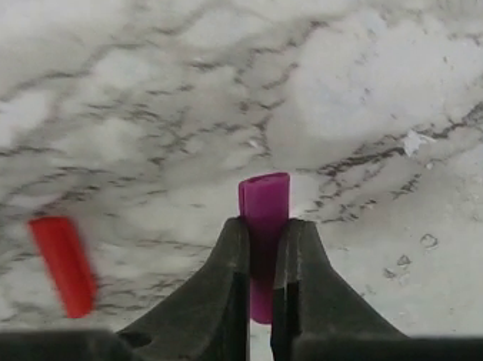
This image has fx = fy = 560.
Tell me which way the red cap at column 56, row 236 should move sideways to be centred in the frame. Return JSON.
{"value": "right"}
right or left: where does the red cap at column 56, row 236 have to go to get to the purple plastic cap at column 262, row 194? Return JSON.
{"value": "right"}
If the robot picked up the red cap at column 56, row 236 and set it down at the purple plastic cap at column 262, row 194, would the object move farther from the camera or closer to the camera? Return JSON.
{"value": "closer"}
